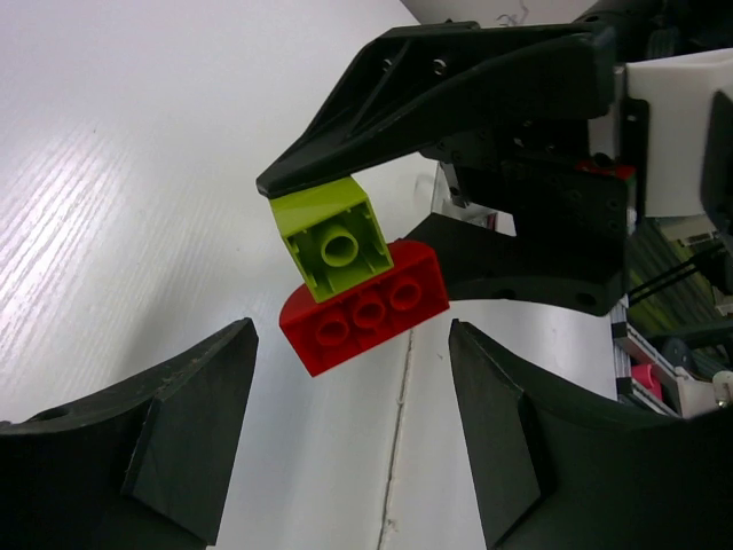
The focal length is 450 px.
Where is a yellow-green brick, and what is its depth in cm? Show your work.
Pixel: (326, 222)
Endpoints: (313, 188), (351, 287)
Size in the image = sqrt((351 - 313)^2 + (287 - 188)^2) = 106 px
Real size: about 3.9 cm
Distance from the camera = focal length * real size / size in the image = 450 * 3.9 / 106 = 16.6 cm
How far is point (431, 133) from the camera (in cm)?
15.4
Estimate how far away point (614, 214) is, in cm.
16.3
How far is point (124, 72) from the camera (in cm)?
31.7
